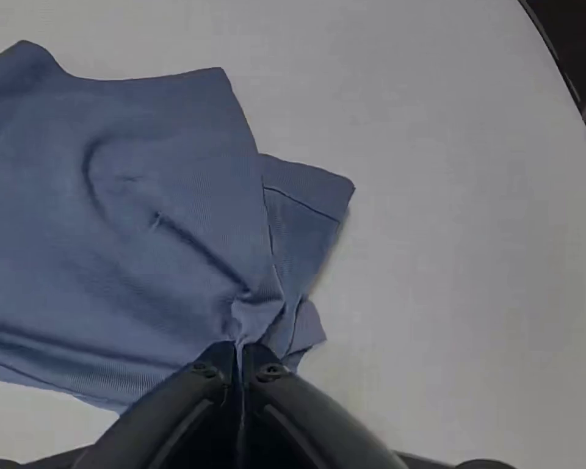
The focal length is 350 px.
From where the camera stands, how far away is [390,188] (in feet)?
0.688

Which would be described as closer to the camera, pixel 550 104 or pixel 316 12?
pixel 316 12

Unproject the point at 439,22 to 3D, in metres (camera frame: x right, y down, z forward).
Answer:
(0.146, -0.194, 0.271)

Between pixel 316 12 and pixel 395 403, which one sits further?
pixel 316 12

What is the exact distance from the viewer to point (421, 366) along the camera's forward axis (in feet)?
0.641

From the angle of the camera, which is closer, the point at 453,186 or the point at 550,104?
the point at 453,186

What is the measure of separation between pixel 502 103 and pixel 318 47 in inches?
6.75

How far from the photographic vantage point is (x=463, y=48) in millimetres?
267

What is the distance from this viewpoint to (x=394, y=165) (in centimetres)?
21.4

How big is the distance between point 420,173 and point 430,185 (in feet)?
0.034

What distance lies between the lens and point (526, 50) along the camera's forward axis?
0.303m

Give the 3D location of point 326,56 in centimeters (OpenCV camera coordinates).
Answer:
(2.7, -12.6, 22.6)

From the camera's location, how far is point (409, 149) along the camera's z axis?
22.0 cm

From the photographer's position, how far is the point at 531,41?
0.315m

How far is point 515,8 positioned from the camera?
0.339m

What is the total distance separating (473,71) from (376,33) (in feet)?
0.315

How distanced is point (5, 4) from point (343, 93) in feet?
1.001

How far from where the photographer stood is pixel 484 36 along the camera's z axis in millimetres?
285

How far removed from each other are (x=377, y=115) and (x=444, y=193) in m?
0.069

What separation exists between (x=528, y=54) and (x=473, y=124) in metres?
0.183

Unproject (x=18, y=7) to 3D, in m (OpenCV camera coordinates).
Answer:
(-0.230, -0.189, 0.185)
